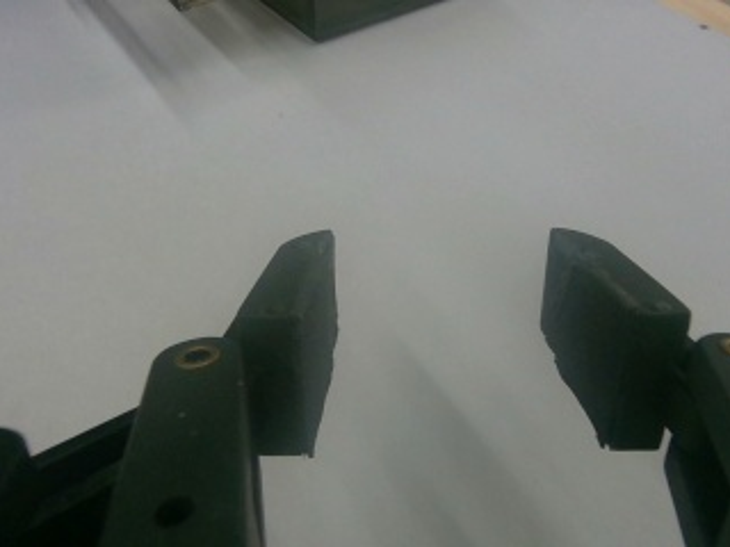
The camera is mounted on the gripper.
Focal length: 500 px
Q1. For this image, determine the depth of point column 110, row 324.
A1. 15.8 centimeters

Q2. the depth at point column 404, row 128?
A2. 22.2 centimeters

Q3. Which is closer to where the photo was taken from, point column 423, row 201 or point column 46, row 39?
A3. point column 423, row 201

